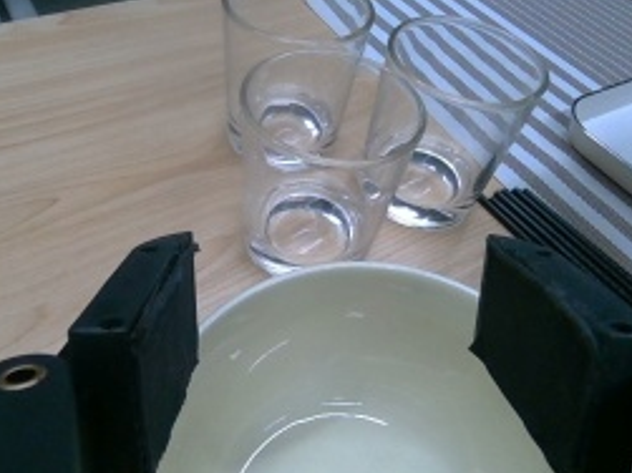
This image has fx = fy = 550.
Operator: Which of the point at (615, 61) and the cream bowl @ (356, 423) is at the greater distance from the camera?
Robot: the point at (615, 61)
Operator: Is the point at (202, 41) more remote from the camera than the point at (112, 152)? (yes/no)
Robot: yes
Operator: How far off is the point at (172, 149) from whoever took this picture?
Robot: roughly 30.5 centimeters
